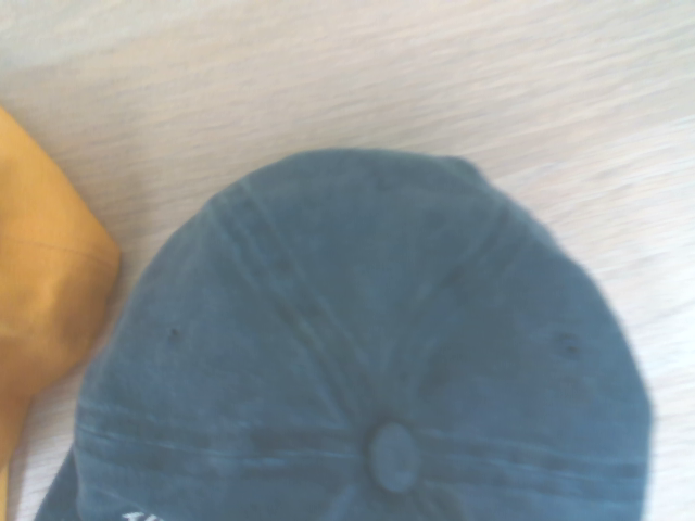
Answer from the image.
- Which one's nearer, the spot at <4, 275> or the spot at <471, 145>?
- the spot at <4, 275>
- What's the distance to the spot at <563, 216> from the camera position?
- about 27.4 cm
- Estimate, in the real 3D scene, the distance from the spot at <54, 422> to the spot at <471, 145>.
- about 20.5 cm
